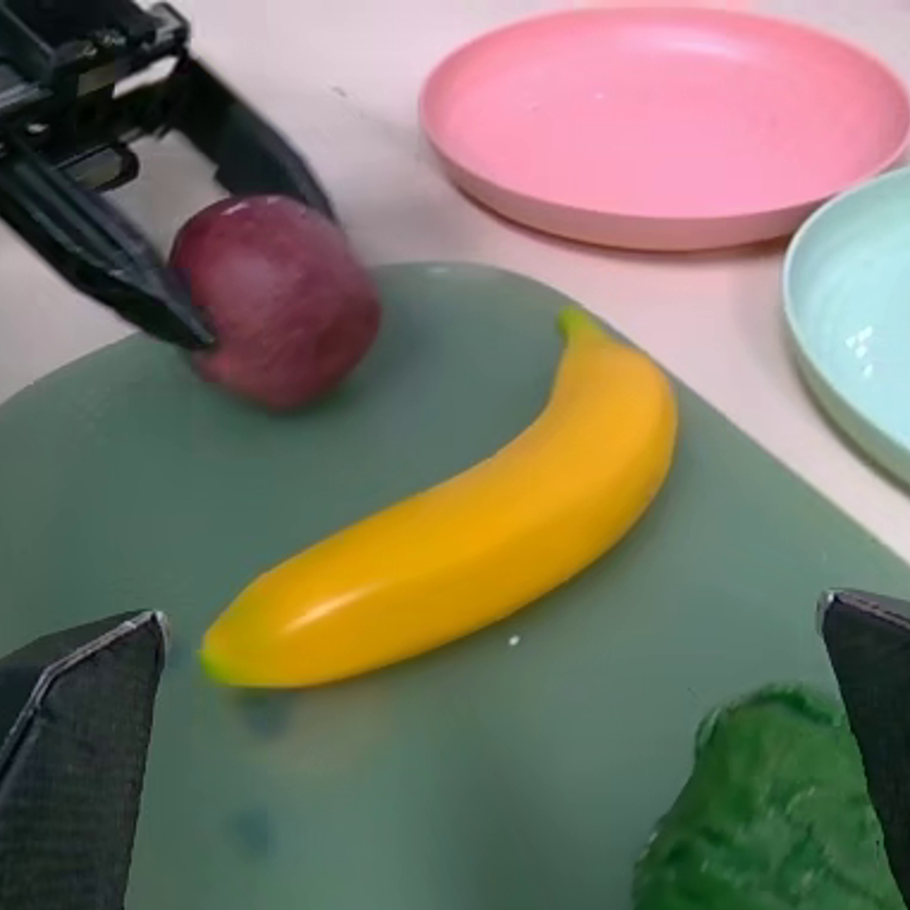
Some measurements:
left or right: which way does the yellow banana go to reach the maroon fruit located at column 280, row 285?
left

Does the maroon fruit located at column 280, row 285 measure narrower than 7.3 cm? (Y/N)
Y

